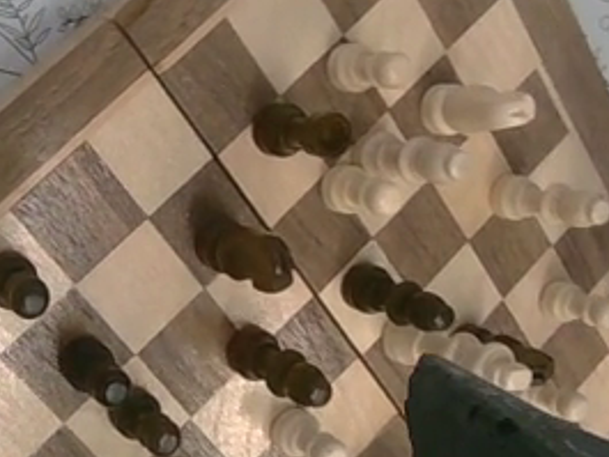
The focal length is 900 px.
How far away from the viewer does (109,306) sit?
0.863 ft

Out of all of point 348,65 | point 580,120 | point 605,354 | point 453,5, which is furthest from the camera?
point 605,354

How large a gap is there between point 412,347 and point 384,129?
2.94 inches

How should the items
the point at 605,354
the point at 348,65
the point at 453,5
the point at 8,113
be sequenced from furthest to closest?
the point at 605,354
the point at 453,5
the point at 348,65
the point at 8,113

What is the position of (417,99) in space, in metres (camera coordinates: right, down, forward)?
(0.037, -0.043, 0.313)

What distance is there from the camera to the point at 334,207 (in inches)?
11.61

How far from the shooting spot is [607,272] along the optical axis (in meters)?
0.380

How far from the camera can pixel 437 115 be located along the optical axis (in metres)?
0.310

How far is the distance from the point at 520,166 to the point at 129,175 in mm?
154

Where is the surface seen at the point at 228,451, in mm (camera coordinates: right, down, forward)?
(-25, 74, 296)

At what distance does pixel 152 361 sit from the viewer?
0.901 feet

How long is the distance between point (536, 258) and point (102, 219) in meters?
0.177

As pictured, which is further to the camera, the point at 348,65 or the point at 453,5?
the point at 453,5

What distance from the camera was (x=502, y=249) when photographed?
0.347 m

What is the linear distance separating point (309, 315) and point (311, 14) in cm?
9.7

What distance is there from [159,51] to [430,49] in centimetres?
10.0

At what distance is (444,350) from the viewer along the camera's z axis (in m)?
0.302

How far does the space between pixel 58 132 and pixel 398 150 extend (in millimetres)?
104

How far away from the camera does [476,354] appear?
0.293 metres

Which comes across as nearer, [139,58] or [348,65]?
[139,58]

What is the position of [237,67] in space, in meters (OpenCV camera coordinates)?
(-0.021, -0.049, 0.273)

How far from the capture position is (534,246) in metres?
0.356

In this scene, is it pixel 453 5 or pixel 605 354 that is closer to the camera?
pixel 453 5
